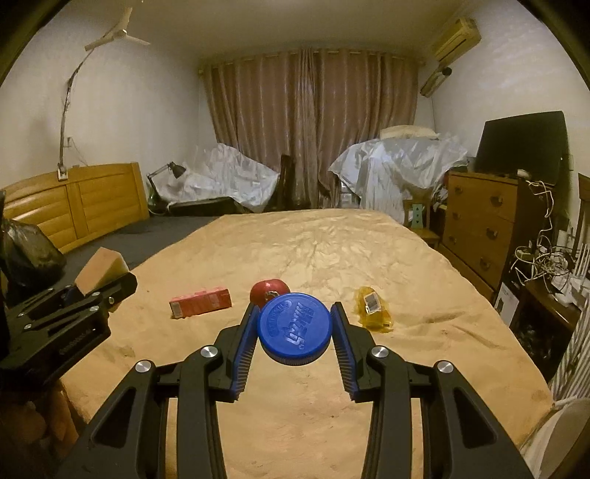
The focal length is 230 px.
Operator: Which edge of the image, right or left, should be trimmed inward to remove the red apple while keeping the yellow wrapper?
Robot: left
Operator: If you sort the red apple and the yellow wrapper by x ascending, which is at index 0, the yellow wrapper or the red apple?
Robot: the red apple
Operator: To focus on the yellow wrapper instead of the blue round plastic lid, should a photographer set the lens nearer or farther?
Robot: farther
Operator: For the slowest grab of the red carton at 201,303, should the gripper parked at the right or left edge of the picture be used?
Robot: right
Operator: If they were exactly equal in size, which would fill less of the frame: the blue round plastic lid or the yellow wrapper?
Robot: the yellow wrapper
